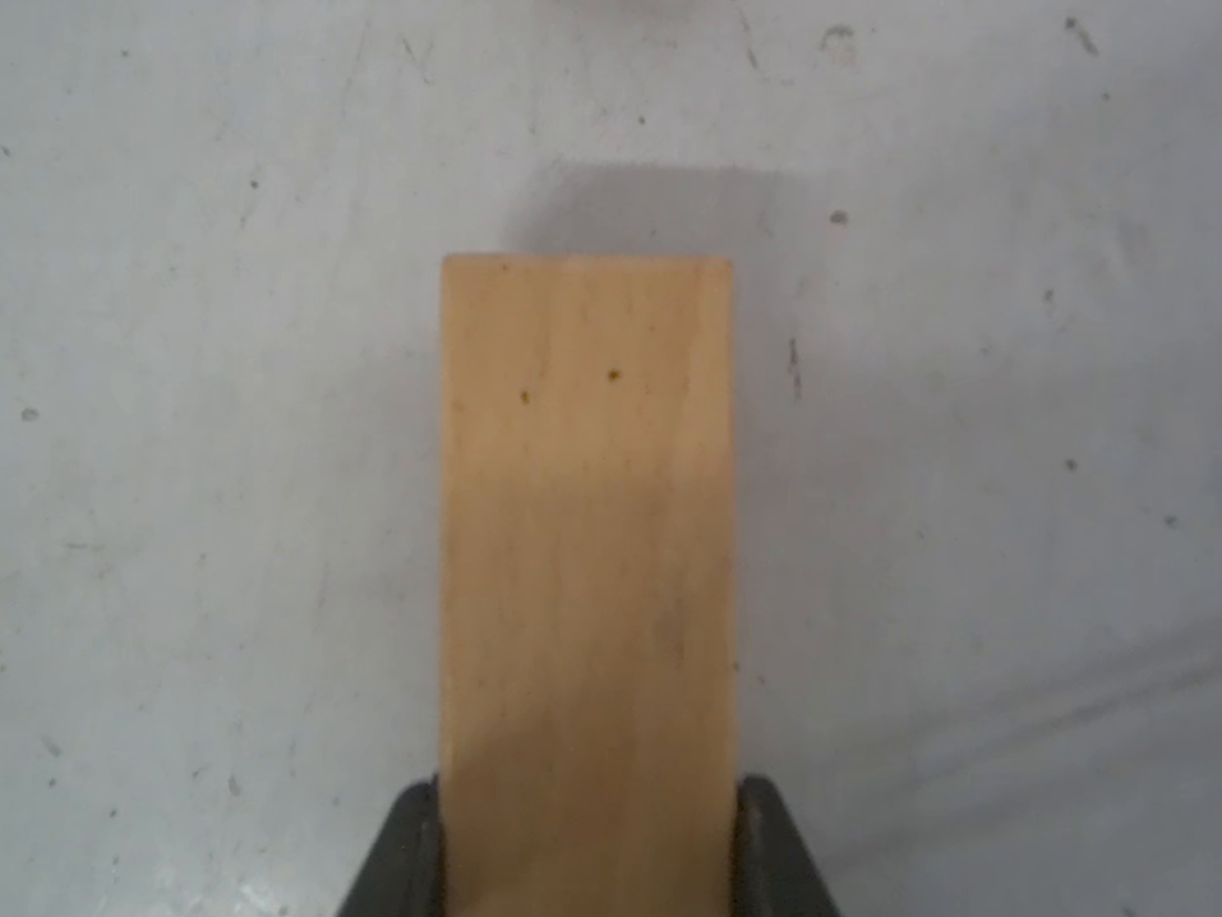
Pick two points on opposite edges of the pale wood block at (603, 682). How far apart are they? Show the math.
Physical size ~ 2.8 cm
Endpoints: (442, 682), (732, 682)
Apparent size = 732 - 442 = 290 px
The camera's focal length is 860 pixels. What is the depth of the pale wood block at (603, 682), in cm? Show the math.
Depth = focal length * physical size / apparent size = 860 * 2.8 / 290 = 8.3 cm
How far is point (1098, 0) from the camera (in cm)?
10.3
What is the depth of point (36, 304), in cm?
11.6
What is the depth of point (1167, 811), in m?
0.094
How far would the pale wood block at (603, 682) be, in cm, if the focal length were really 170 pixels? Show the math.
Depth = focal length * physical size / apparent size = 170 * 2.8 / 290 = 1.6 cm
